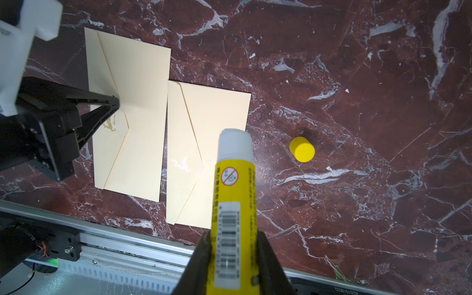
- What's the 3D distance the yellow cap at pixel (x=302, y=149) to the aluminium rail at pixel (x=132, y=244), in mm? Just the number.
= 346
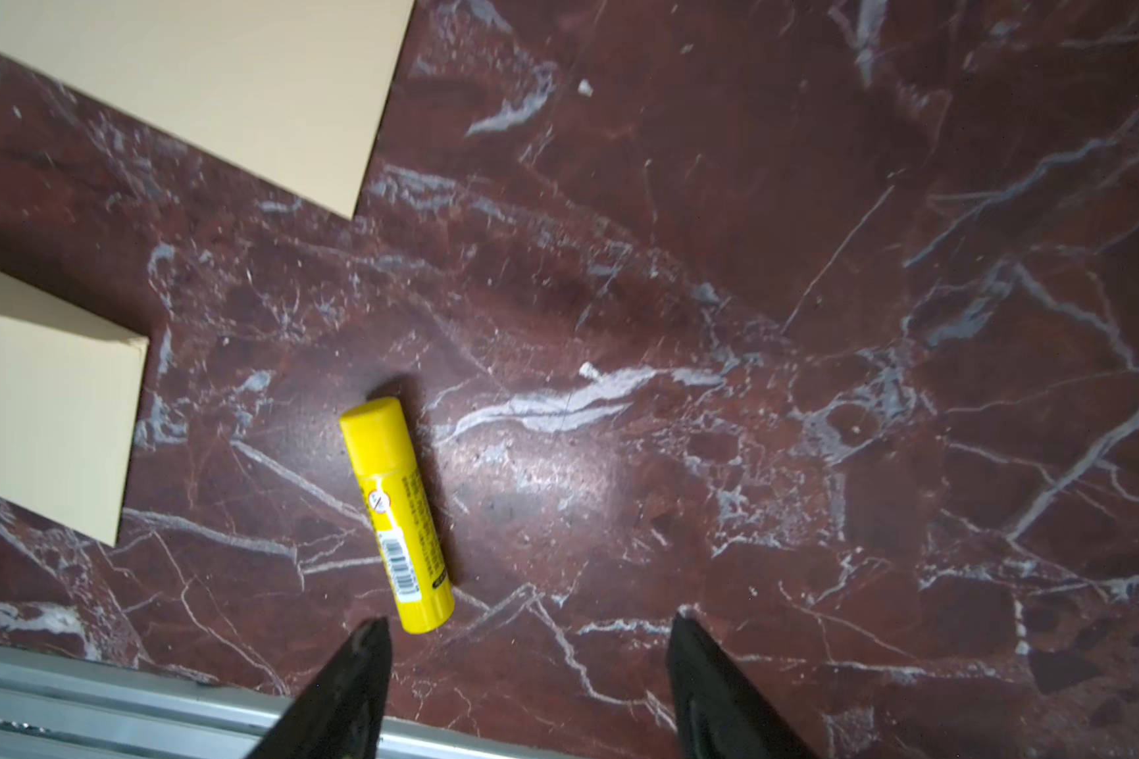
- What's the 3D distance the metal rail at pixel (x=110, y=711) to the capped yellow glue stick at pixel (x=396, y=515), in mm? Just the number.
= 238
